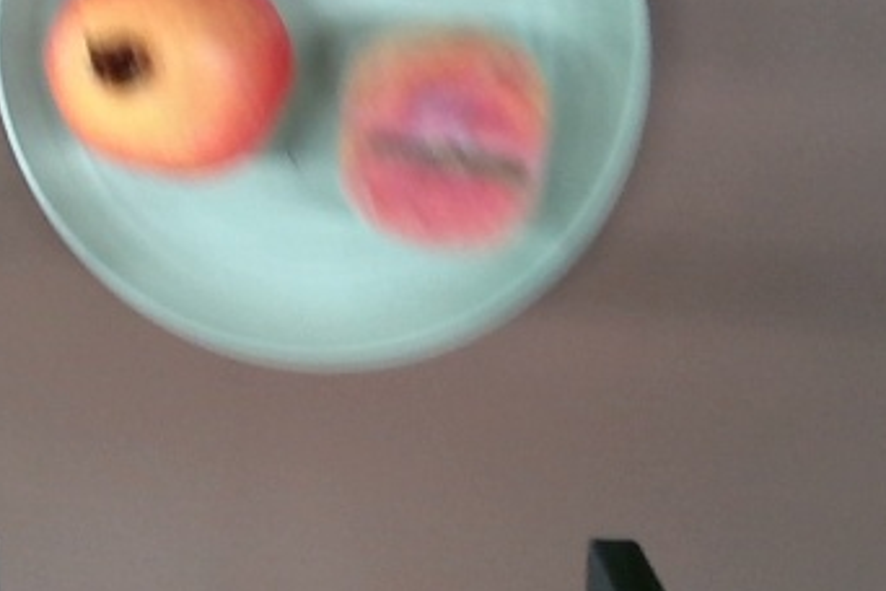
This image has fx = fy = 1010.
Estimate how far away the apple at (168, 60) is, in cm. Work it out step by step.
Physical size ≈ 7.4 cm
Opposite edges: (54, 19), (283, 101)
Size in pixels = √((283 - 54)² + (101 - 19)²) = 243 px
Distance = focal length × physical size / size in pixels = 1010 × 7.4 / 243 = 30.8 cm
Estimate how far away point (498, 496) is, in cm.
43.2
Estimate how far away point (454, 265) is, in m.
0.384
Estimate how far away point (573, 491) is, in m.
0.429
